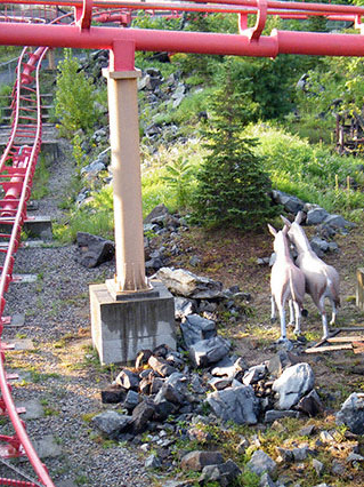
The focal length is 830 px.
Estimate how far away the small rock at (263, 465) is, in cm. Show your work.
Opposite edges: (246, 464), (276, 464)
True span ≈ 27.2 cm
Span in pixels = 276 − 246 = 30 px
Distance = focal length × true span ÷ span in pixels = 830 × 27.2 ÷ 30 = 752.5 cm
